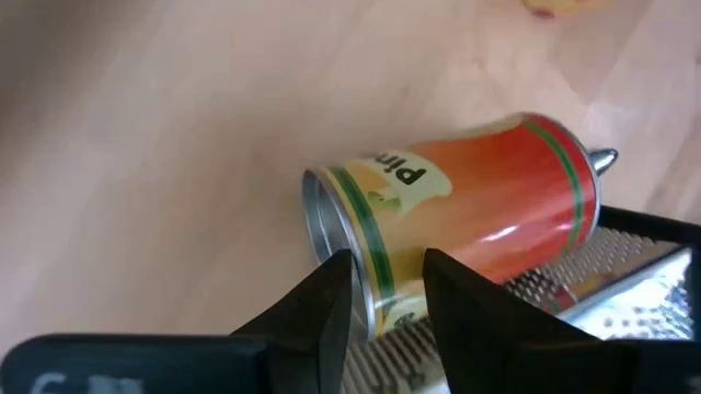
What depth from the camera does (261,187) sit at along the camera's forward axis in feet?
0.485

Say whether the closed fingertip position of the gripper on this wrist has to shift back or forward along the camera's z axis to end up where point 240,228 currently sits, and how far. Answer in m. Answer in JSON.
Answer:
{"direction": "forward", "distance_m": 0.038}

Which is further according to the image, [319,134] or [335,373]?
[319,134]

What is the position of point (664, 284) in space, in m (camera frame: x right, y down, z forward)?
(0.128, 0.034, 0.145)

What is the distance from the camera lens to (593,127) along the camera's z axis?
21.0cm

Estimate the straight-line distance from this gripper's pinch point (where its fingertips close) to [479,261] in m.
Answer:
0.030

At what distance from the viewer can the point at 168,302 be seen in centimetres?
14.3

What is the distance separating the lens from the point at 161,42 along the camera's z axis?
125mm

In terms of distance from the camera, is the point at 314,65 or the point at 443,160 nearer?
the point at 443,160

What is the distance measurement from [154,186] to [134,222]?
16 millimetres

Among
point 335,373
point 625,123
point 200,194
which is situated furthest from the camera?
point 625,123

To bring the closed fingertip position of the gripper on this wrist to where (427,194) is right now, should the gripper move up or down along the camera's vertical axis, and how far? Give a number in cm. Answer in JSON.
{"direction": "up", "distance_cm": 2.1}

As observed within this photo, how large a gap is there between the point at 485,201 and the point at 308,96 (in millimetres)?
83

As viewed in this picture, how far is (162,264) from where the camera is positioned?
140 millimetres

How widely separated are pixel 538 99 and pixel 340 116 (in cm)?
11.4

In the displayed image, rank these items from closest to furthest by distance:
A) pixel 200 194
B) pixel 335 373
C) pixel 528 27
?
1. pixel 335 373
2. pixel 200 194
3. pixel 528 27

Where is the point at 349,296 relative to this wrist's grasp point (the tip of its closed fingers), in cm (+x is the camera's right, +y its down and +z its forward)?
(-1.1, 0.6, -1.8)

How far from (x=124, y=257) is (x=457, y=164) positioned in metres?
0.127

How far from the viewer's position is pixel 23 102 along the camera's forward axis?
0.115 metres

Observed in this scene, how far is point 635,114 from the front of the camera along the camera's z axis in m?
0.222

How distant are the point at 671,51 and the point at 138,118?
0.302 m

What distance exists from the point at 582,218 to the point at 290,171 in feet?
0.370

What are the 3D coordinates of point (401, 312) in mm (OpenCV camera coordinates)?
(14, 33, 106)

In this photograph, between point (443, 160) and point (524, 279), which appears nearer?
point (443, 160)

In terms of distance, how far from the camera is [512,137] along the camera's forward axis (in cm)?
12.8

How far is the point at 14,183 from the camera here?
0.387 feet

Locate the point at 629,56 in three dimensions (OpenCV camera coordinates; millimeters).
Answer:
(165, -87, 210)
